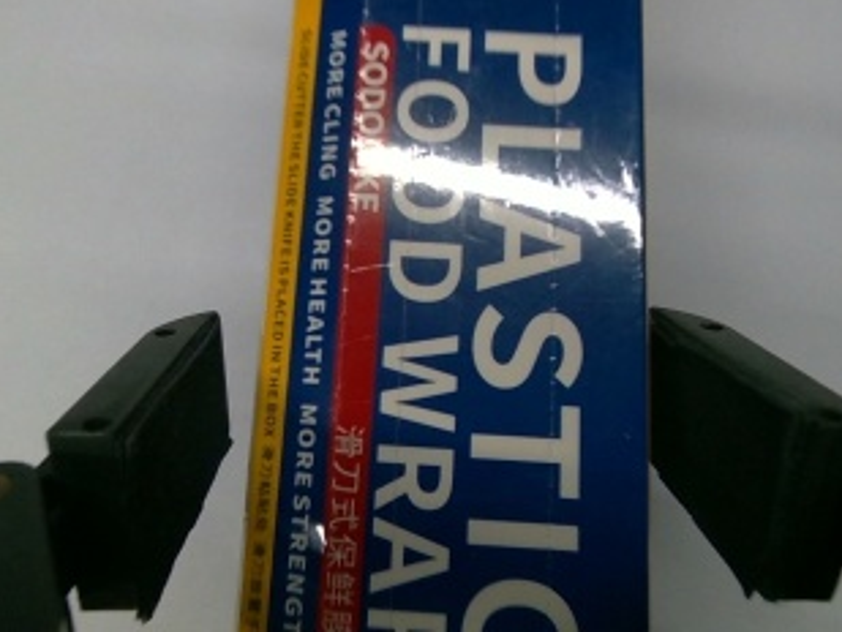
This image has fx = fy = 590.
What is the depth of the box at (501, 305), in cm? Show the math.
Real size ≈ 5.1 cm
Opposite edges: (268, 305), (644, 305)
Size in pixels = 644 − 268 = 376 px
Distance from the camera = focal length × real size ÷ size in pixels = 590 × 5.1 ÷ 376 = 8.0 cm
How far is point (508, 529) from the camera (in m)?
0.075
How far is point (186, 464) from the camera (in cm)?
7.8
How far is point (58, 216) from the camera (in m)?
0.153
